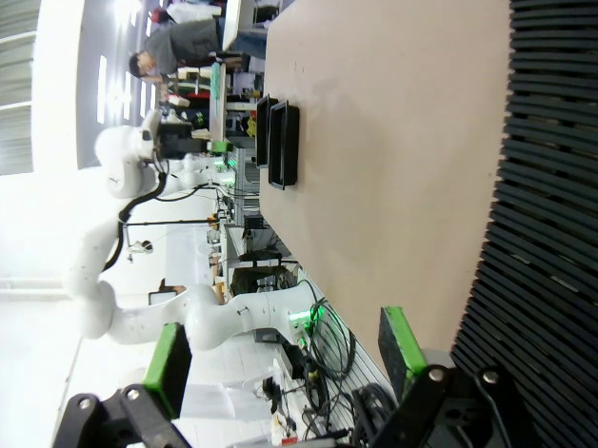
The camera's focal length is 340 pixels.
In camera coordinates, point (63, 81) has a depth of 10.3 feet.
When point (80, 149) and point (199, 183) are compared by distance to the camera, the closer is point (199, 183).
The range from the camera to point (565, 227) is 0.6 feet.
